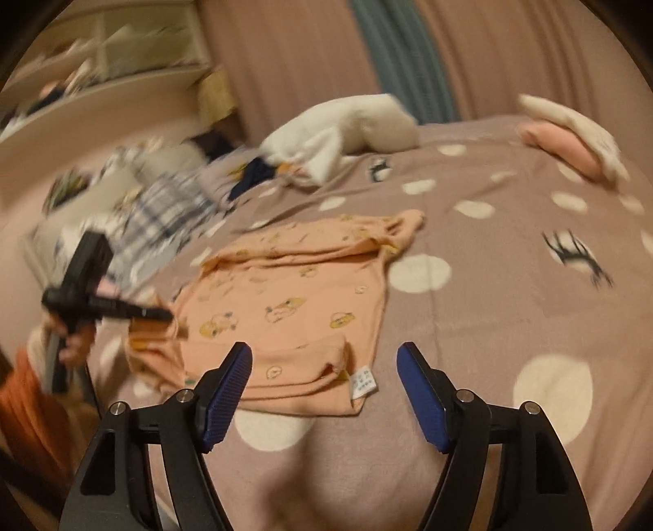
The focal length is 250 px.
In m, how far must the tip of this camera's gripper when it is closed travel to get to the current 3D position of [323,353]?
0.057

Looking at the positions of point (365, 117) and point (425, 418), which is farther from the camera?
point (365, 117)

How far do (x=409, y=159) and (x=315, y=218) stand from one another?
0.290m

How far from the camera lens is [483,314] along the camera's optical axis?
0.179m

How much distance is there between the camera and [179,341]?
0.258 metres

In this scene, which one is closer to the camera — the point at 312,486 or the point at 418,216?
the point at 312,486

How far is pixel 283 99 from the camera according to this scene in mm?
1315

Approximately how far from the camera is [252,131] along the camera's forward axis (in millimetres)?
1536

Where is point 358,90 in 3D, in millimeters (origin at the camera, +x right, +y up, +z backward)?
(186, 1082, -1132)

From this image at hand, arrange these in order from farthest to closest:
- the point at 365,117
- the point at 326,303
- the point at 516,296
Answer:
the point at 365,117
the point at 326,303
the point at 516,296

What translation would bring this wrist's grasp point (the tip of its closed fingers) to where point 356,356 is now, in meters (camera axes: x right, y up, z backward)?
(0.022, -0.021, -0.056)

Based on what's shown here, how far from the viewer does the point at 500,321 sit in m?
0.165

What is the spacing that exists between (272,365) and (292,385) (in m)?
0.031

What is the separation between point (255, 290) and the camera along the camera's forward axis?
1.044 ft

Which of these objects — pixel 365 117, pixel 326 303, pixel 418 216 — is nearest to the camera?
pixel 326 303

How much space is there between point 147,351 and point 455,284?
0.348 metres

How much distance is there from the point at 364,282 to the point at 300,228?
226mm

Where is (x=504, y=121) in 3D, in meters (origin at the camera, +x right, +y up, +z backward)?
(0.788, 0.704, -0.732)

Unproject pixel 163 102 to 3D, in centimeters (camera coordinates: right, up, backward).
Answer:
(-114.1, 124.7, -115.2)

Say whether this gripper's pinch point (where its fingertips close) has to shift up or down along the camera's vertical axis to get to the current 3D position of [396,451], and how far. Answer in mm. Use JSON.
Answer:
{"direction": "down", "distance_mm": 64}

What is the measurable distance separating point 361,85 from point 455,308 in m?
1.450

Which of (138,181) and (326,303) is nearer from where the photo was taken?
(326,303)

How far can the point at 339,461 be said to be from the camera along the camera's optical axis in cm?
12.4

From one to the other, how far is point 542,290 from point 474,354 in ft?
0.338

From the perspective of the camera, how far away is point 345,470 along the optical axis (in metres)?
0.118

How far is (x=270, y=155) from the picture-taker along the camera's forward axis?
82.8cm

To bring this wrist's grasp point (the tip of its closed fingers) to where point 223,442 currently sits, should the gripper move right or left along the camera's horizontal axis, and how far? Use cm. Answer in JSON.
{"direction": "left", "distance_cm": 7.8}
